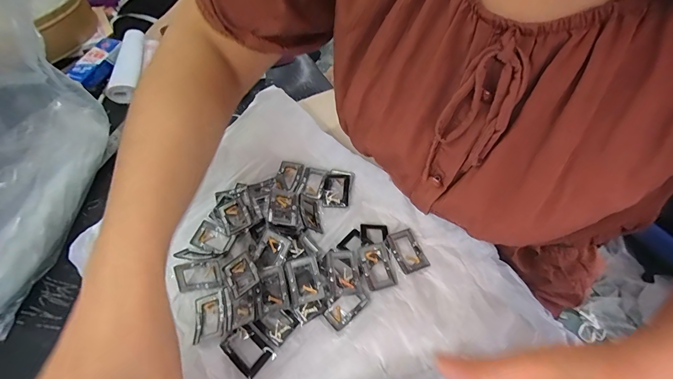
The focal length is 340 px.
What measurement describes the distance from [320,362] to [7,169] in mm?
352

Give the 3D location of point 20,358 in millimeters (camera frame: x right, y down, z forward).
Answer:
(-295, 157, 315)

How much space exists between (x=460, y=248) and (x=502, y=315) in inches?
2.68

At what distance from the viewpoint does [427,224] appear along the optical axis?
35.0cm

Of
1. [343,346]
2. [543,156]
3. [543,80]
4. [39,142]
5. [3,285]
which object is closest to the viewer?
[543,80]

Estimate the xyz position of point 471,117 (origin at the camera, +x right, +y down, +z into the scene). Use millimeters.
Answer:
(87, -46, 217)

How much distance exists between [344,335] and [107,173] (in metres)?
0.370

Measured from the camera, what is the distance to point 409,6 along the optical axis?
21.7cm

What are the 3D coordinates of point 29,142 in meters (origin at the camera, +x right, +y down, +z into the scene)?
(-0.315, -0.048, 0.346)

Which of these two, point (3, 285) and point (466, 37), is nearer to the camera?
point (466, 37)

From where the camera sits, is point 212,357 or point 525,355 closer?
point 525,355

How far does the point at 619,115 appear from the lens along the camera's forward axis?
180 mm

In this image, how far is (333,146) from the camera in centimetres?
40.1

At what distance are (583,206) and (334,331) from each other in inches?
8.36

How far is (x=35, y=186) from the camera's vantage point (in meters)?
0.357

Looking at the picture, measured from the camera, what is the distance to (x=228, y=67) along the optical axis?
30.2 centimetres

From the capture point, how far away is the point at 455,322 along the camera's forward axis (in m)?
0.292

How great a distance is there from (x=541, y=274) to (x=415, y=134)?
24.4cm

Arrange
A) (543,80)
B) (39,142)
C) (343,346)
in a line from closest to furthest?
(543,80), (343,346), (39,142)

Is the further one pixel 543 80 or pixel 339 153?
pixel 339 153

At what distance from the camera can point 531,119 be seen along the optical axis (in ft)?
0.648

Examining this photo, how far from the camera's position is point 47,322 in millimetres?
335

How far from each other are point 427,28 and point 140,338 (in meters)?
0.246
